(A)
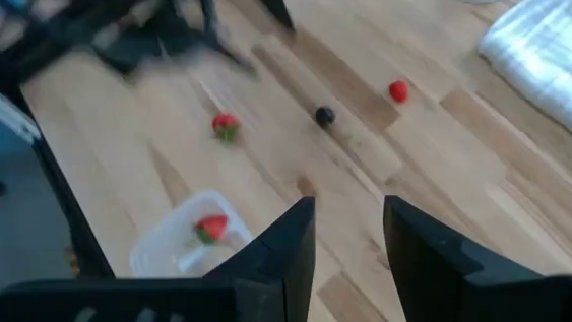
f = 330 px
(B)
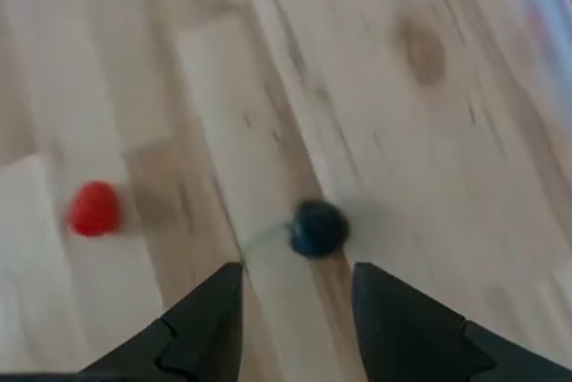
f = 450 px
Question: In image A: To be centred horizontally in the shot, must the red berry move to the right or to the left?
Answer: left

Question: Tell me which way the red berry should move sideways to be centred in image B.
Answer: right

